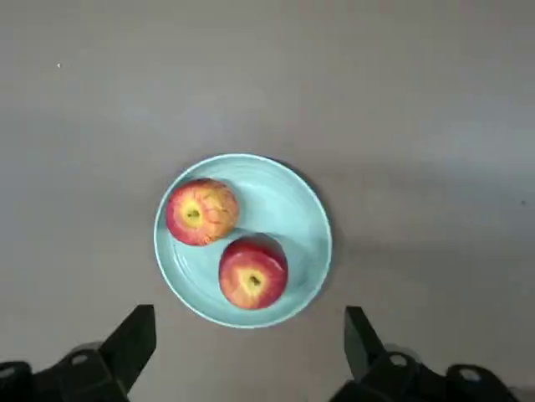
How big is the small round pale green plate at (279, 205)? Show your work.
Physical span ~ 20.2 cm
Opposite edges: (154, 241), (331, 241)
Span in pixels = 331 - 154 = 177 px
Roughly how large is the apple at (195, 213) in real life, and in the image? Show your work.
Physical span ~ 7.6 cm
Opposite edges: (168, 228), (233, 195)
Span in pixels = sqrt((233 - 168)**2 + (228 - 195)**2) = 73 px
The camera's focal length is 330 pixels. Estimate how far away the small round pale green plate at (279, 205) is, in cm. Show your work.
Depth = focal length * physical span / span in pixels = 330 * 20.2 / 177 = 37.7 cm
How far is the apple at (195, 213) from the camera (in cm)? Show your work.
Depth = focal length * physical span / span in pixels = 330 * 7.6 / 73 = 34.4 cm
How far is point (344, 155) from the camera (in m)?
0.355
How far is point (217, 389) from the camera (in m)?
0.422
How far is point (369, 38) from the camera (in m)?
0.332
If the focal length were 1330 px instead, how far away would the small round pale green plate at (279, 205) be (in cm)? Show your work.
Depth = focal length * physical span / span in pixels = 1330 * 20.2 / 177 = 151.8 cm
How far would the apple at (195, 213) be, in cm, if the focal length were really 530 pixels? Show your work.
Depth = focal length * physical span / span in pixels = 530 * 7.6 / 73 = 55.2 cm
